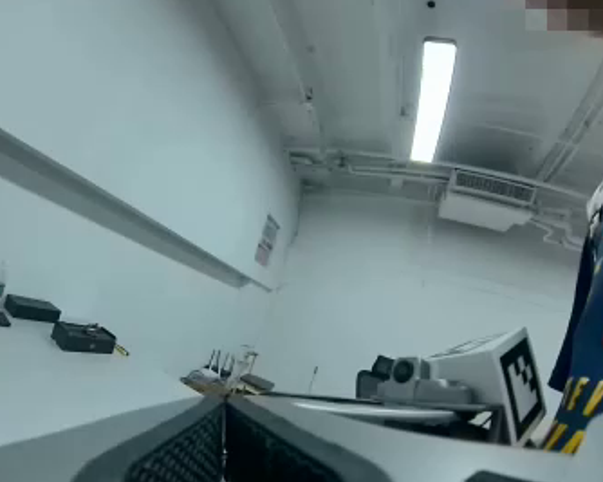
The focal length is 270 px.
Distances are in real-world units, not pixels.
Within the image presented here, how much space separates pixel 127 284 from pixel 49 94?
3.880 ft

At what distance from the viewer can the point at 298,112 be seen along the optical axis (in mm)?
2702

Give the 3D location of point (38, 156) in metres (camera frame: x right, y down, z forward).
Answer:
(-1.097, -0.409, 0.806)

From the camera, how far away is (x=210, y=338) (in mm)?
2524

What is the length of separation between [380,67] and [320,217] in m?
2.065

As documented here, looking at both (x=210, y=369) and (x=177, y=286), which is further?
(x=210, y=369)

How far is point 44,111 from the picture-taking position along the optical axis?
0.750 metres

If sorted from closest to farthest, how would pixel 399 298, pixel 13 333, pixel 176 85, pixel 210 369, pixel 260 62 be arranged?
pixel 13 333 → pixel 176 85 → pixel 260 62 → pixel 210 369 → pixel 399 298

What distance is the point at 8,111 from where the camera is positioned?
1.979 ft

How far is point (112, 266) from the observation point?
1354mm

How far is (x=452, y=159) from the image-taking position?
298.9 cm

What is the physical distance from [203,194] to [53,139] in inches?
44.06

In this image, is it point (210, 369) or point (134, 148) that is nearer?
point (134, 148)

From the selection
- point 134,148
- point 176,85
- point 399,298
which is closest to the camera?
point 134,148

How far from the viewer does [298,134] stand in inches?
118.82

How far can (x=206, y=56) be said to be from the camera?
65.78 inches

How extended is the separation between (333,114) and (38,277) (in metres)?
2.880

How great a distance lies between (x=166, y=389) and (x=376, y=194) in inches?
140.19

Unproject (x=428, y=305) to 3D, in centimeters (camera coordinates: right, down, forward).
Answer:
(154.1, 74.3, 323.2)

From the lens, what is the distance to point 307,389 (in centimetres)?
306.5

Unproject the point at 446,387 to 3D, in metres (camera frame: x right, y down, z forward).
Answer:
(0.096, 0.088, 0.157)

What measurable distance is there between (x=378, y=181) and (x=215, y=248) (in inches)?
93.62

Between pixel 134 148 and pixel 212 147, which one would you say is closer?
pixel 134 148
